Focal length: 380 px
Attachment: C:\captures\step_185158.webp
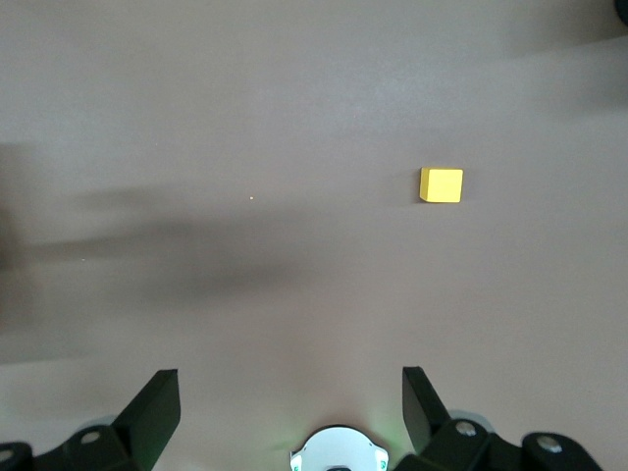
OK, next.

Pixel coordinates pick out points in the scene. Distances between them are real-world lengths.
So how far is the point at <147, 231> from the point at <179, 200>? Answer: 7.9 cm.
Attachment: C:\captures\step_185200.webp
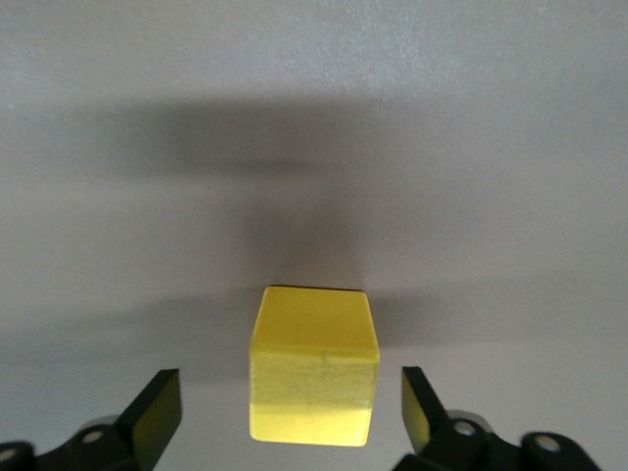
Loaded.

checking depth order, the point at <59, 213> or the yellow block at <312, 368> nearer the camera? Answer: The yellow block at <312, 368>.
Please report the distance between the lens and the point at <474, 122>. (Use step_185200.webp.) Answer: 15.1 cm.
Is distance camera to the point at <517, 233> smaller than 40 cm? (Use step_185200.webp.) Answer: Yes.
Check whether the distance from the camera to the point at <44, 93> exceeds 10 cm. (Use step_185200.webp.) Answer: Yes.
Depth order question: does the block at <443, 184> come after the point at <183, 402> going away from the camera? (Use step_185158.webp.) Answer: No.
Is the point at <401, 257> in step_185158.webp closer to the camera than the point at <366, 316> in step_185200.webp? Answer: No.
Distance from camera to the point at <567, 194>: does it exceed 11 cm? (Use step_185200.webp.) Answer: Yes.
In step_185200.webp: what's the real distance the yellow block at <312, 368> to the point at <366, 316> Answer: 3.5 cm.
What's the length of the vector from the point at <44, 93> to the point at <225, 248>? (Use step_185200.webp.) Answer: 9.4 cm.
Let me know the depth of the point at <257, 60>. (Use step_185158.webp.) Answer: 56.6 cm.
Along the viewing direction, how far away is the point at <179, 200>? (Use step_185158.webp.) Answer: 61.9 cm.
